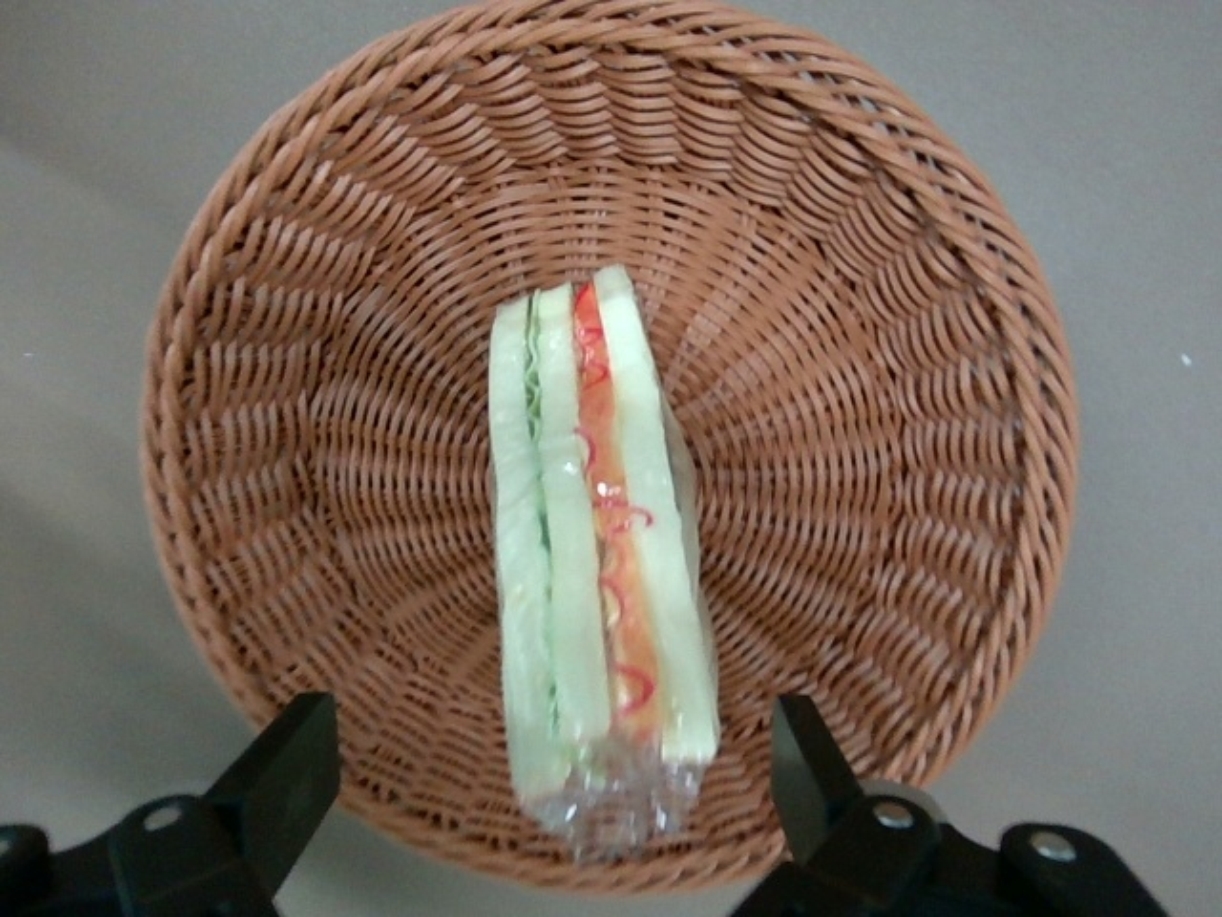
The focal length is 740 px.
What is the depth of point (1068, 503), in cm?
21.9
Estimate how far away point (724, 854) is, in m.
0.260
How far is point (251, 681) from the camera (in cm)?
25.9
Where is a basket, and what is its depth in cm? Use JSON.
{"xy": [854, 325], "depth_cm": 25.4}
